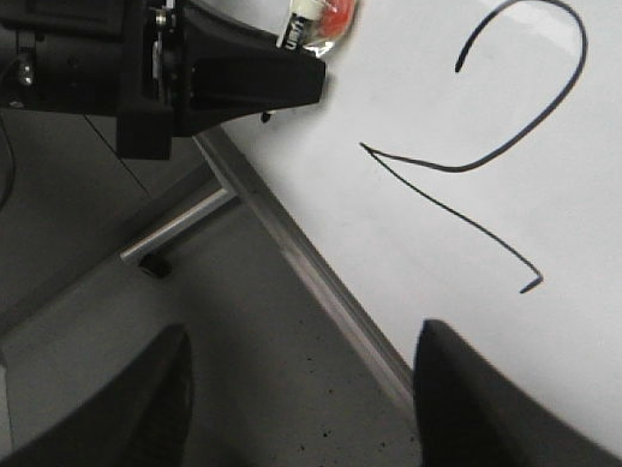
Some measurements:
The depth of the digit near (503, 150) is 225 mm.
The estimated depth of pixel (462, 154) from the camera is 239 mm.
When pixel (602, 108) and pixel (157, 154) are compared by camera distance, the farther is pixel (157, 154).
A straight line from the digit near (503, 150) to pixel (157, 154) would be 133 mm long.
